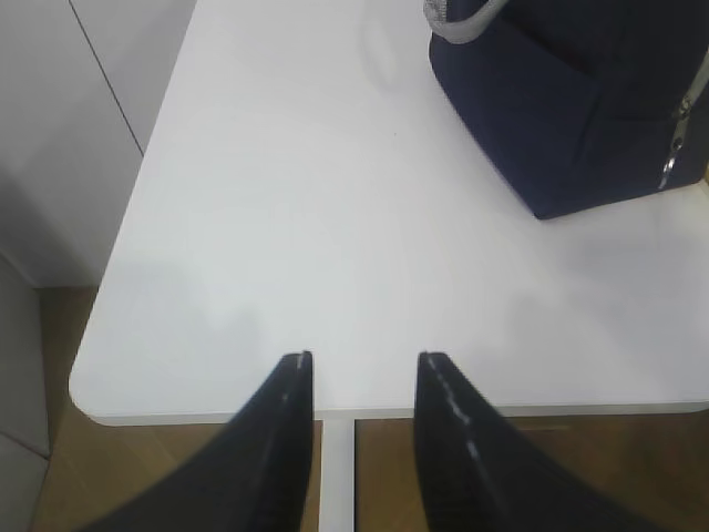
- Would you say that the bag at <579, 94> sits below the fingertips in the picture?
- no
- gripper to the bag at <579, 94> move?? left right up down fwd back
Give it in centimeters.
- 13 centimetres right; 4 centimetres up; 25 centimetres forward
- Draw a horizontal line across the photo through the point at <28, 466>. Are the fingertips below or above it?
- above
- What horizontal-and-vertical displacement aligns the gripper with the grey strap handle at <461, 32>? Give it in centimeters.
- 7 centimetres right; 8 centimetres up
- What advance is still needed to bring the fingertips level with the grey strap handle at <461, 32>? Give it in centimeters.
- 29 centimetres
